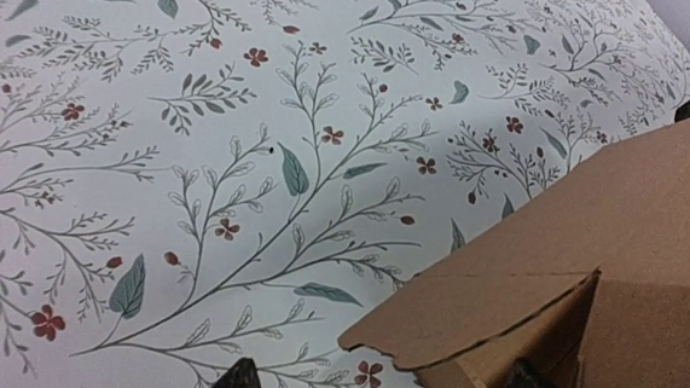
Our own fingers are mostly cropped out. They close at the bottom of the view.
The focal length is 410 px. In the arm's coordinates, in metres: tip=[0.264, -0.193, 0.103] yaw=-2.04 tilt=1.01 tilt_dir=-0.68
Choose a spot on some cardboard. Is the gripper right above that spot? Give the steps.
Cardboard: at (654, 328)
Going straight down, the gripper lands at: (315, 387)
Offset right in the picture ≈ 0.044 m
Offset up in the picture ≈ 0.004 m
Picture right, in the arm's axes = (cos(yaw), sin(yaw)) = (cos(-2.04), sin(-2.04)) = (-0.452, -0.892)
Picture up, in the arm's axes = (-sin(yaw), cos(yaw)) = (0.892, -0.452)
Move = offset right × picture right + offset up × picture up = 0.044 × (-0.452, -0.892) + 0.004 × (0.892, -0.452) = (-0.016, -0.041) m
Target = tip + move = (0.264, -0.193) + (-0.016, -0.041) = (0.248, -0.234) m
Length of the move = √((-0.016)² + (-0.041)²) = 0.044 m
Lined up (within 0.02 m)? 0.044 ≥ 0.02, so no
